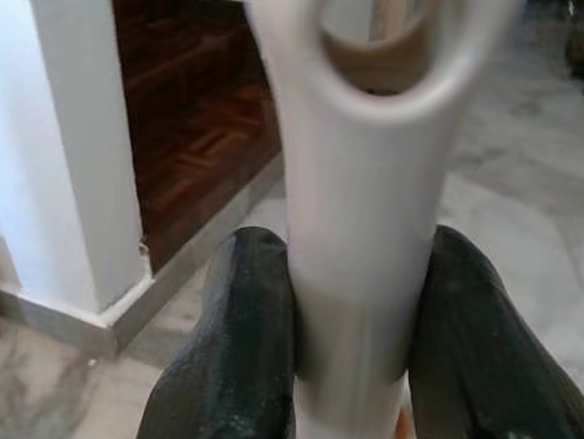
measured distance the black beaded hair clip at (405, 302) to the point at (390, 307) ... Not in view
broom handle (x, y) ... (374, 163)
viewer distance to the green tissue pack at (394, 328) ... Green tissue pack not visible
